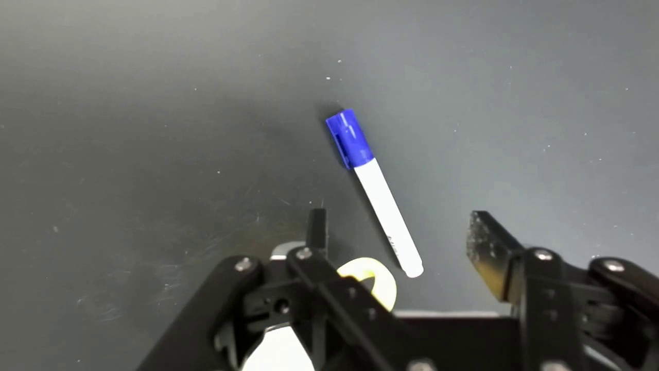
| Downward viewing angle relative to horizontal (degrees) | 74 |
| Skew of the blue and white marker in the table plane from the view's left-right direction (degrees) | 62 |
